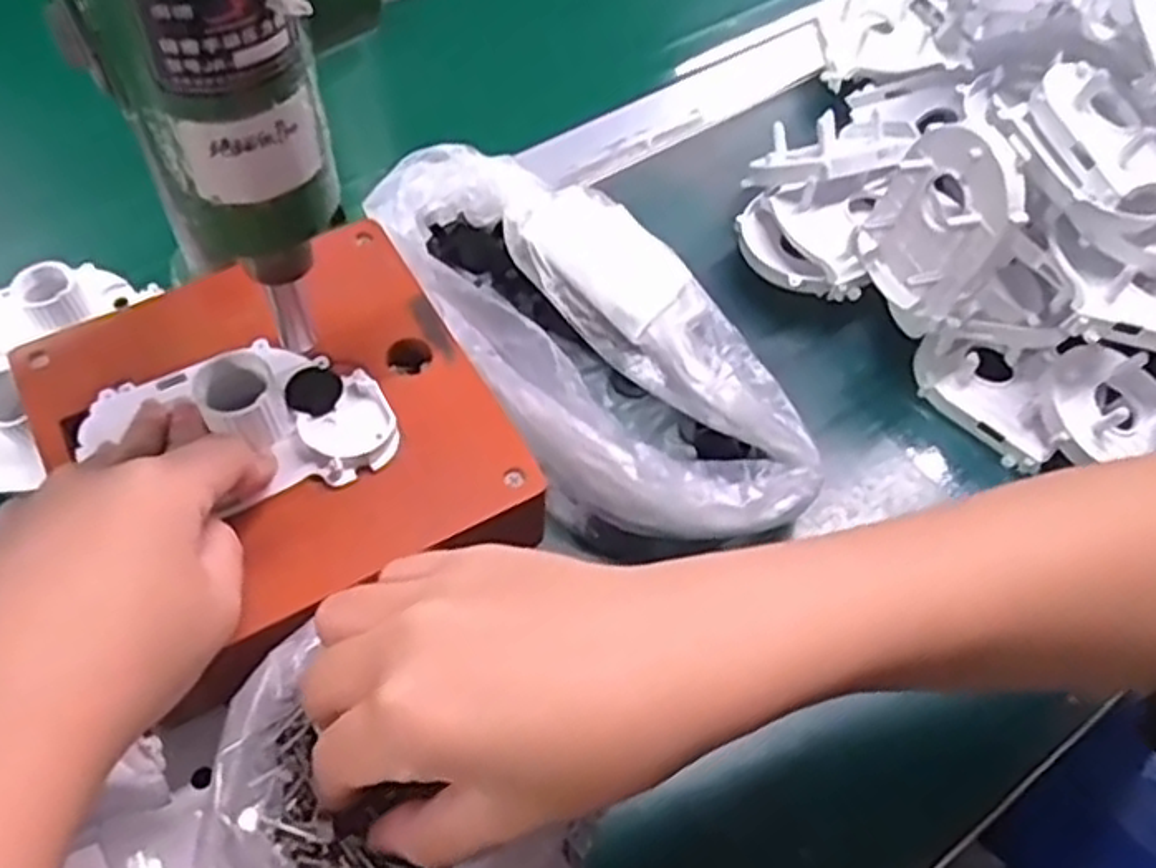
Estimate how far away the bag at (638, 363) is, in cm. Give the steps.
Edges: (459, 145), (708, 551)
Real size ≈ 21.7 cm
Size in the image = √((708 - 459)² + (551 - 145)²) = 476 px
Focal length ≈ 960 px
Depth = focal length · real size / size in the image = 960 · 21.7 / 476 = 43.8 cm
